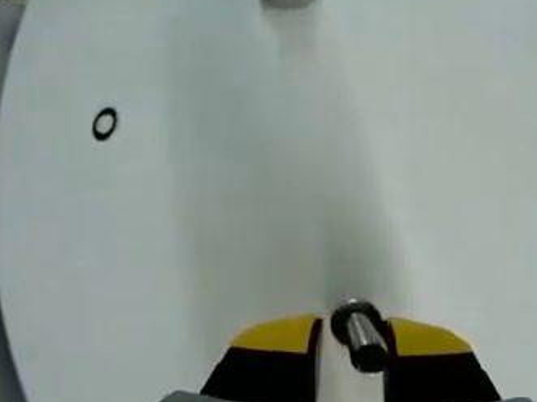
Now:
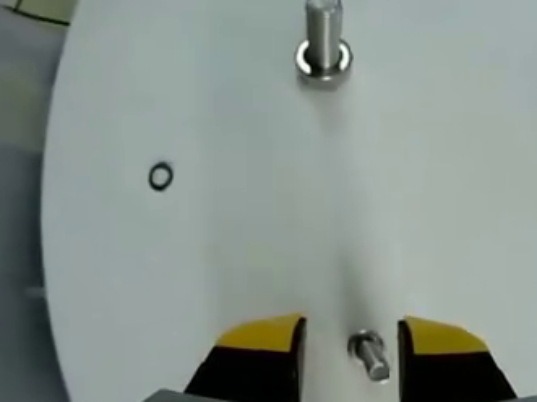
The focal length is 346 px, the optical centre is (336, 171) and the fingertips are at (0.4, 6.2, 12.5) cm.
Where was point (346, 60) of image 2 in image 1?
out of view
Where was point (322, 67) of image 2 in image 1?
out of view
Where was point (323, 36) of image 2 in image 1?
out of view
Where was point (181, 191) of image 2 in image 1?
[129, 138]
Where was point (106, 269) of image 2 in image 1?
[52, 242]
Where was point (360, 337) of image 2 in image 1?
[349, 309]
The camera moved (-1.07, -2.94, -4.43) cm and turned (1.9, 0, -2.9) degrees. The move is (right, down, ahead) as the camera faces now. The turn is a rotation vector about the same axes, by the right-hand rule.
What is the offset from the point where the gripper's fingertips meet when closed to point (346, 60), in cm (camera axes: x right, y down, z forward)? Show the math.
Same point in image 1: out of view, so can't triangulate
Estimated depth ≈ 20.6 cm
Right of the camera ≈ 0.6 cm
Down from the camera ≈ -6.9 cm
From the fingertips = (right, down, depth) − fingertips = (0.6, -6.9, 20.6) − (0.4, 6.2, 12.5) = (0.2, -13.1, 8.1) cm
If I closed now, would that point be between the fingertips? no
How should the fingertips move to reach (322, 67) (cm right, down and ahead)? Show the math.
Same point in image 1: out of view, so can't triangulate
Estimated depth ≈ 20.3 cm
Right of the camera ≈ -0.9 cm
Down from the camera ≈ -6.4 cm
From the fingertips = (right, down, depth) − fingertips = (-0.9, -6.4, 20.3) − (0.4, 6.2, 12.5) = (-1.3, -12.6, 7.8) cm
If I closed now, would that point be between the fingertips? no
